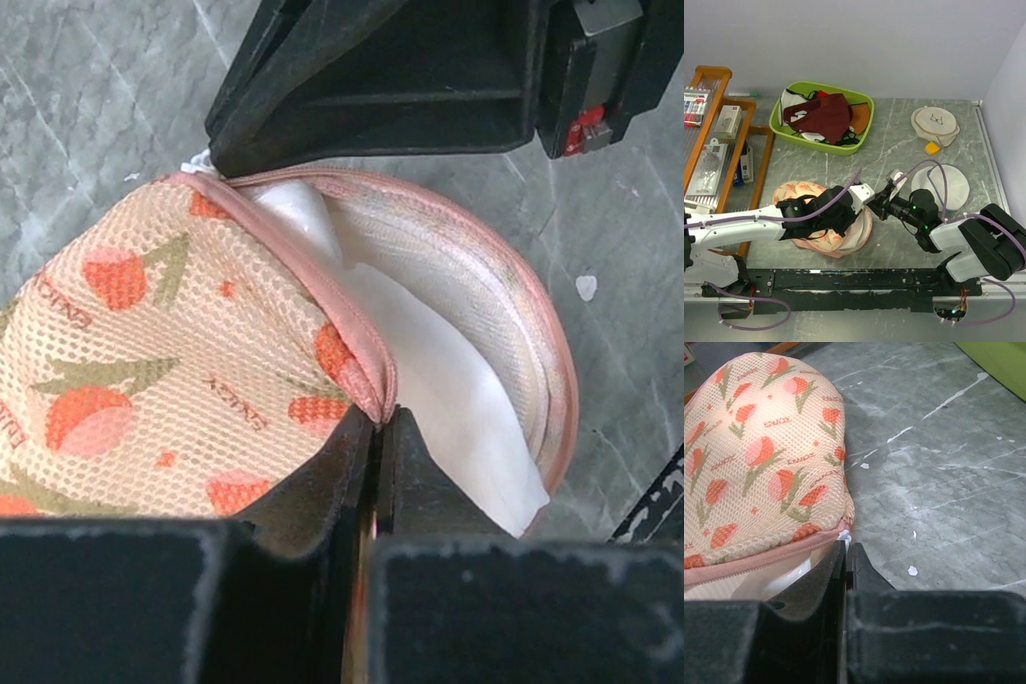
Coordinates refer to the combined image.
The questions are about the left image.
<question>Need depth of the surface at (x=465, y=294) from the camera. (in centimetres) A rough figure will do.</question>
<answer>18 cm</answer>
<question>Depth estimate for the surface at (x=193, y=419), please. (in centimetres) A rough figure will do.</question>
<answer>19 cm</answer>
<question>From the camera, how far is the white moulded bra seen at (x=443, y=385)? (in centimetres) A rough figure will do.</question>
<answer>18 cm</answer>
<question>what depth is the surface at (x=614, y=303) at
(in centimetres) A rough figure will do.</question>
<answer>24 cm</answer>
